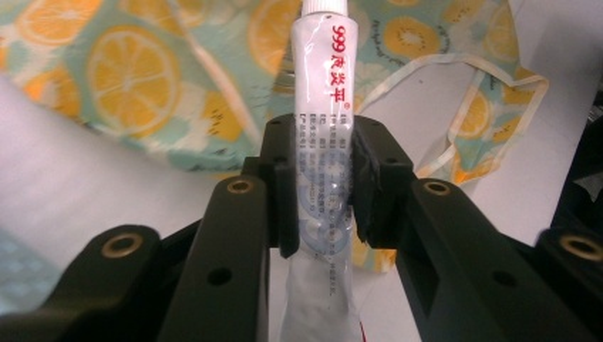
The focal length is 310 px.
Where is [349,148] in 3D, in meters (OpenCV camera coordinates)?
(0.014, -0.007, 0.093)

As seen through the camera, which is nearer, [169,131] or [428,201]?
[428,201]

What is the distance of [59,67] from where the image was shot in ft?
0.512

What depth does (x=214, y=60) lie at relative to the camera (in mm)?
136

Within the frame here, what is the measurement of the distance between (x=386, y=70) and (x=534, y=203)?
6.43 inches

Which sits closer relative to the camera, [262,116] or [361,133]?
[361,133]

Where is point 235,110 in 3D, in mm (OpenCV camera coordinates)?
(-30, -27, 138)

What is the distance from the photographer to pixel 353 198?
0.095 metres

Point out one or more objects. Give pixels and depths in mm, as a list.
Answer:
- bag (128,79): 148 mm
- tube (323,86): 88 mm

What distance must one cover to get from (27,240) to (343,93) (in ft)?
0.633

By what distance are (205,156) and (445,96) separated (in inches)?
8.15

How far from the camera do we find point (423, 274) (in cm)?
7.5

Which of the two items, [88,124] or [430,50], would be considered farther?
[430,50]

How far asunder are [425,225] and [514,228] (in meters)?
0.225

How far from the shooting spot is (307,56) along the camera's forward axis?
0.088 m

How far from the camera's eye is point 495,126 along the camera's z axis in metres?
0.255

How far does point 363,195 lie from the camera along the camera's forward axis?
8.8 cm

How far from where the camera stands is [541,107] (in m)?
0.277
